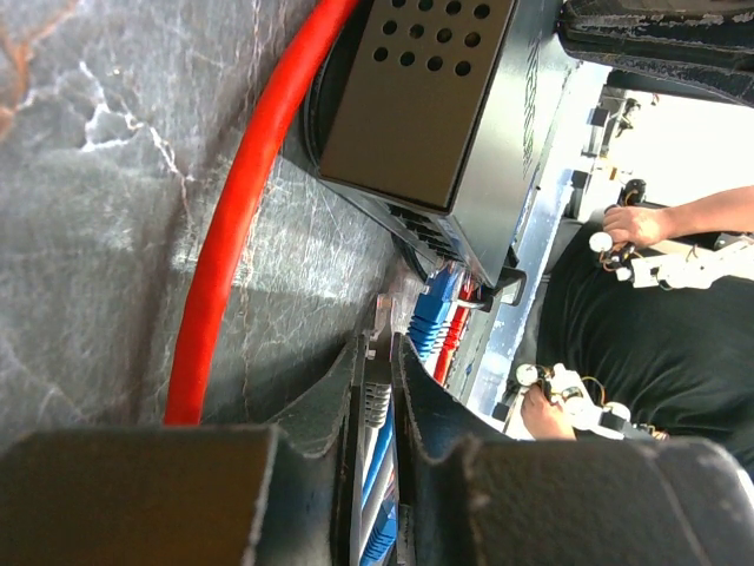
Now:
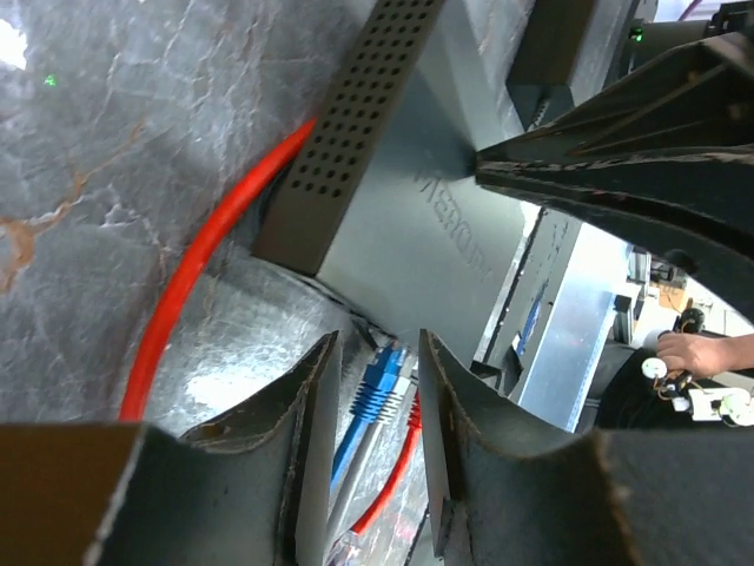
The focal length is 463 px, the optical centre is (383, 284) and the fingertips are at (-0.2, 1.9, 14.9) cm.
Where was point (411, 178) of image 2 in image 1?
[526, 42]
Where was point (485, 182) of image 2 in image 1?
[580, 46]
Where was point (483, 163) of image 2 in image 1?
[582, 18]
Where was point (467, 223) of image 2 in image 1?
[534, 106]
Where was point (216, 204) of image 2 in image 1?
[252, 94]
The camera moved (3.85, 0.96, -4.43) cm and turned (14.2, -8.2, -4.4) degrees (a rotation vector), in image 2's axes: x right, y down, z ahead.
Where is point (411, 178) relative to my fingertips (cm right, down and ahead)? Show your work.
Same point in image 1: (526, 42)
Lens distortion: small
Corrected for the turn = (526, 42) rotated by (-14.2, 8.2, 4.4) degrees = (599, 178)
Disparity in x = 599 - 411 = 188 px
Pixels from centre = 599 - 383 = 216 px
Depth = (focal length * move right - pixels from centre * move ahead) / disparity = (463 * 3.85 - 216 * (-4.43)) / 188 = (1782.55 - (-956.88)) / 188 = 2739.43 / 188 = 14.6 cm
Right of the camera = (x - centre x) * depth / focal length = (411 - 383) * 14.6 / 463 = 0.9 cm
Down from the camera = (y - centre y) * depth / focal length = (178 - 284) * 14.6 / 463 = -3.3 cm
Offset = (right, down, depth) - fingertips = (0.9, -3.3, 14.6) - (-0.2, 1.9, 14.9) = (1.1, -5.2, -0.3) cm
Is that point where the fingertips would close? no
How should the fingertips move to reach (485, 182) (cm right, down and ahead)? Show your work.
Same point in image 1: (580, 46)
Lens distortion: small
Corrected for the turn = (580, 46) rotated by (-14.2, 8.2, 4.4) degrees = (656, 183)
Disparity in x = 656 - 485 = 171 px
Pixels from centre = 656 - 383 = 273 px
Depth = (focal length * move right - pixels from centre * move ahead) / disparity = (463 * 3.85 - 273 * (-4.43)) / 171 = (1782.55 - (-1209.39)) / 171 = 2991.94 / 171 = 17.5 cm
Right of the camera = (x - centre x) * depth / focal length = (485 - 383) * 17.5 / 463 = 3.9 cm
Down from the camera = (y - centre y) * depth / focal length = (182 - 284) * 17.5 / 463 = -3.9 cm
Offset = (right, down, depth) - fingertips = (3.9, -3.9, 17.5) - (-0.2, 1.9, 14.9) = (4.1, -5.8, 2.6) cm
Is that point where the fingertips would close? no
